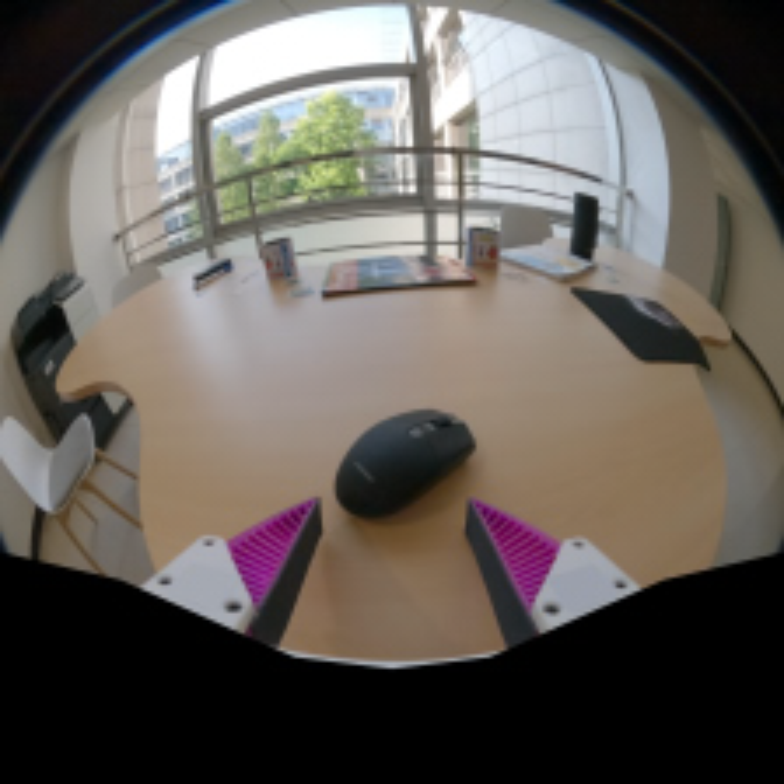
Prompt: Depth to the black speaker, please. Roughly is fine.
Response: 62 centimeters

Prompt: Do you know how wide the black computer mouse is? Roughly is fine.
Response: 5 centimeters

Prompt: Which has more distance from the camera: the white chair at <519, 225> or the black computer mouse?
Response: the white chair

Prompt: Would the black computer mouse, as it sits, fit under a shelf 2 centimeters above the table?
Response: no

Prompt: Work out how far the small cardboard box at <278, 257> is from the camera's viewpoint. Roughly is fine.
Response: 57 centimeters

